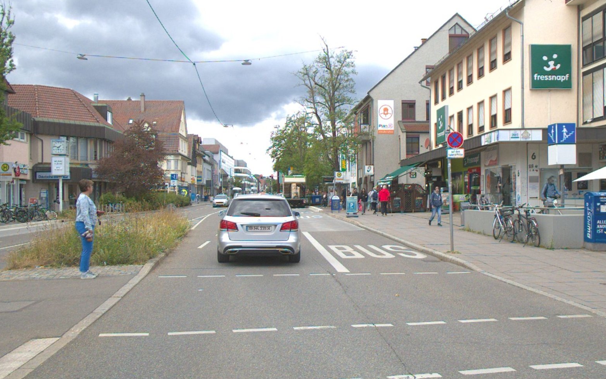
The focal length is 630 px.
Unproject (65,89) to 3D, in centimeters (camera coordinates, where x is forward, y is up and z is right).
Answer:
(6538, 970, -2426)

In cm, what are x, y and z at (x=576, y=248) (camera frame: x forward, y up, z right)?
(1580, -145, 700)

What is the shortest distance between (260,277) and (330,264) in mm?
2618

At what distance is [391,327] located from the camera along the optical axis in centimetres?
717

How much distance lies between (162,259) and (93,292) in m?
4.30

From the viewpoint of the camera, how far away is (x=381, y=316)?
7904 mm

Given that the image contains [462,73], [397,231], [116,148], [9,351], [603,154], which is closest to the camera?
[9,351]

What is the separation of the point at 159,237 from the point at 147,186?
51.3m

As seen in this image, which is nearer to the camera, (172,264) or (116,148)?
(172,264)

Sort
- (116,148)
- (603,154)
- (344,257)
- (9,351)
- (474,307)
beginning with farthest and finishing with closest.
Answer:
(116,148) > (603,154) > (344,257) > (474,307) > (9,351)

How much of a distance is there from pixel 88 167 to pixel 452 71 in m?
37.8

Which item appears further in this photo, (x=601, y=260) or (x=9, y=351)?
(x=601, y=260)

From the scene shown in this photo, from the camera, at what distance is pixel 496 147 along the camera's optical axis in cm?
3222

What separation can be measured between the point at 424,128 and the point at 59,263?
4880 centimetres

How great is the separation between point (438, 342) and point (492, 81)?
97.9ft

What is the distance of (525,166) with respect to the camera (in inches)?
1147

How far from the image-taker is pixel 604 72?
27.4 m

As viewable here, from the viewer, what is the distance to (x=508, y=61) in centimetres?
3157

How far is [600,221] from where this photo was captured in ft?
51.3

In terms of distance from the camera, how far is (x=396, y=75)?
193ft

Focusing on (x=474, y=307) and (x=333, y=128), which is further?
(x=333, y=128)

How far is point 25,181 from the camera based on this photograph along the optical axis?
191 ft

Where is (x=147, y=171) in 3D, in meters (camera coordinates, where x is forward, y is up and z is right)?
(60.38, 1.59, -14.76)
